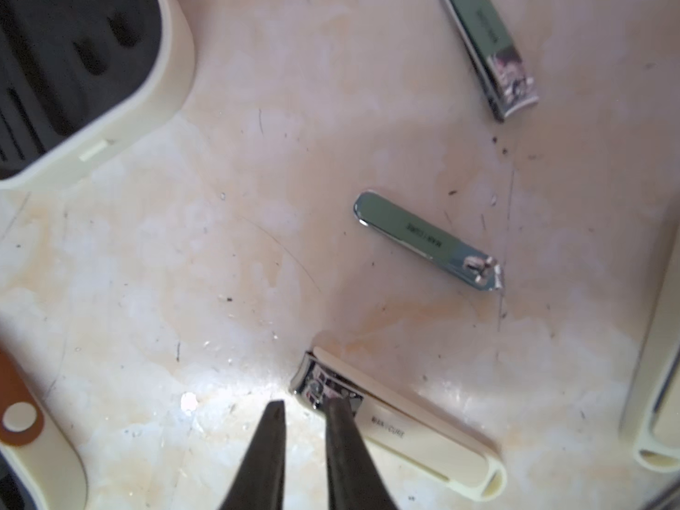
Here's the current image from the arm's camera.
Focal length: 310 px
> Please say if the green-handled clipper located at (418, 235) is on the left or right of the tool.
right
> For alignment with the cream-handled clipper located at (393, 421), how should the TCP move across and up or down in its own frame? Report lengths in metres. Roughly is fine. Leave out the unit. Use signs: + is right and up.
[0.04, -0.03]
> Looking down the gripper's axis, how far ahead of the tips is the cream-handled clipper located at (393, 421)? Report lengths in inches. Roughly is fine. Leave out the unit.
1
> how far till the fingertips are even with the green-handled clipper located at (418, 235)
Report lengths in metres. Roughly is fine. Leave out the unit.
0.05
